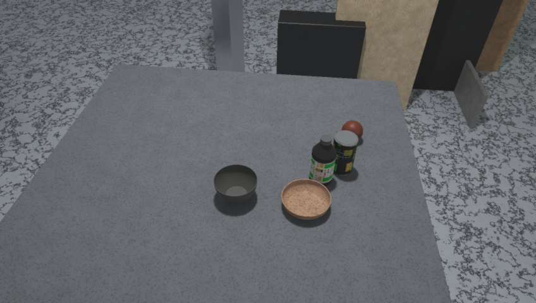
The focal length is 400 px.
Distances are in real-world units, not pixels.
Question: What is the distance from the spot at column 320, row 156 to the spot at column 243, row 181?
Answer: ~23 cm

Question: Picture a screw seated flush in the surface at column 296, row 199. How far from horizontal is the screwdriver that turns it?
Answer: ~90 degrees

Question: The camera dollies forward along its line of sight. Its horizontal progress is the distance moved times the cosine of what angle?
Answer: ~42 degrees

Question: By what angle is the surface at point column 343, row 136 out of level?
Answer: ~0 degrees

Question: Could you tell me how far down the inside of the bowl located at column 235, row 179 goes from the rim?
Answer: ~6 cm

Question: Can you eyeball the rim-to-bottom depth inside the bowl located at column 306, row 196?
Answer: ~3 cm

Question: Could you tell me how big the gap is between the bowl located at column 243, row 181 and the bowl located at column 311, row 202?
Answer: ~7 cm

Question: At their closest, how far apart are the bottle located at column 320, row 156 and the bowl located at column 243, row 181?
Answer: ~16 cm

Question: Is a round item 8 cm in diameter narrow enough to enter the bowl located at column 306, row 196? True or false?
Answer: True

